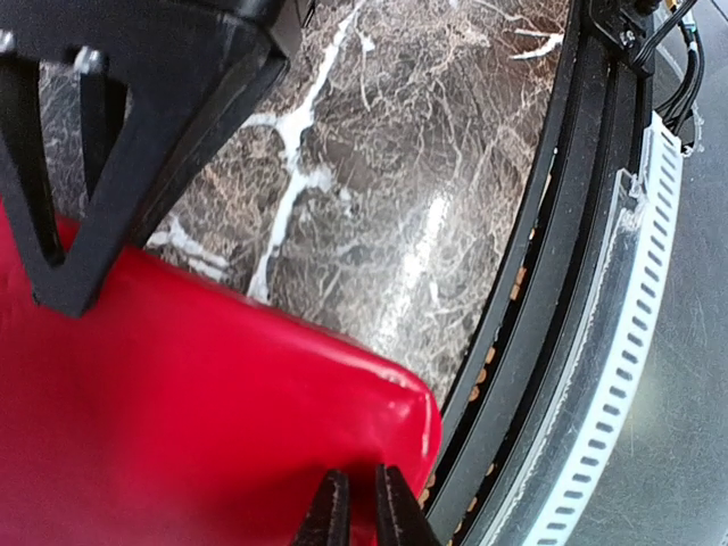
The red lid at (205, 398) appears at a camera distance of 9cm.
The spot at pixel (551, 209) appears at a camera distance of 18cm.
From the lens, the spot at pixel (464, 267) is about 17cm away.
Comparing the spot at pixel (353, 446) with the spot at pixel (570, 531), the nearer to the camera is the spot at pixel (353, 446).
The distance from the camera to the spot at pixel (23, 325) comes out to 8cm.
